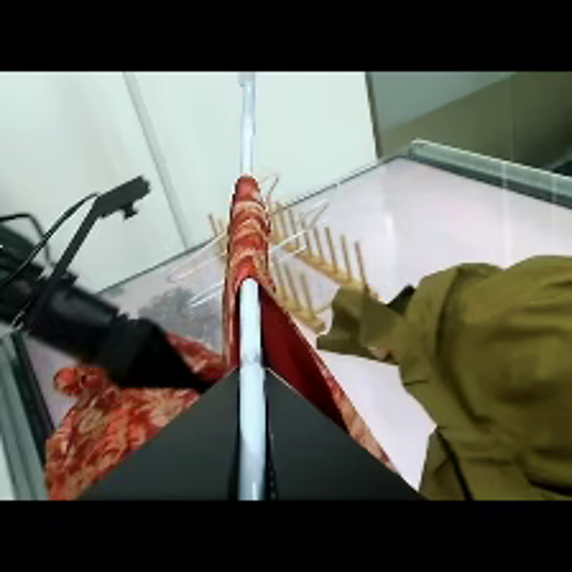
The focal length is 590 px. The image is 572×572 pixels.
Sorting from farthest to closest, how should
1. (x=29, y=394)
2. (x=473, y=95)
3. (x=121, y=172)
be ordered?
(x=473, y=95), (x=121, y=172), (x=29, y=394)

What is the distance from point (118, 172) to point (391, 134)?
114.3 cm

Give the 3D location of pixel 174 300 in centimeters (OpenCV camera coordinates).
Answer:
(-13.8, -3.0, 111.1)

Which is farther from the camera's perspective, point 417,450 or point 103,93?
point 103,93

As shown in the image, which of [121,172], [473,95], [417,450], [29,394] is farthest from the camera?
[473,95]

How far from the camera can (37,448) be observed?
2.875 feet

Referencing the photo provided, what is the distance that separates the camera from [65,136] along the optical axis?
130.7 centimetres

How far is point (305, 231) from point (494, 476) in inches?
27.37

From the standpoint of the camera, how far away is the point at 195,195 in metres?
1.467

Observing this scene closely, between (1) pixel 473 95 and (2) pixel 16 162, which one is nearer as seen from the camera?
(2) pixel 16 162

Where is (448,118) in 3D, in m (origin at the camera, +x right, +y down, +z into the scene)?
(0.764, -0.752, 2.237)

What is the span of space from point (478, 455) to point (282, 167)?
107.8cm

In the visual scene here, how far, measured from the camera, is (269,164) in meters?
1.524

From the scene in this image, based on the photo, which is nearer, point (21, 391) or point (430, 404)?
point (430, 404)

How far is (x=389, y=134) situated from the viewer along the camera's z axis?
2.109 m

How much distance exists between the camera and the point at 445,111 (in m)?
2.212

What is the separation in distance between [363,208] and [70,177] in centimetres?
67.1

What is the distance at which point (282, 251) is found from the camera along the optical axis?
45.56 inches

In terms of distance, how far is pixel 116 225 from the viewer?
142.3 centimetres

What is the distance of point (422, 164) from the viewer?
1323 millimetres

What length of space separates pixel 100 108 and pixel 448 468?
3.528 feet

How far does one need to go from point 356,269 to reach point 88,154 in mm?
701

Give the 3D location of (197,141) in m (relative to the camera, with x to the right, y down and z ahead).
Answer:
(-0.120, -0.422, 1.417)
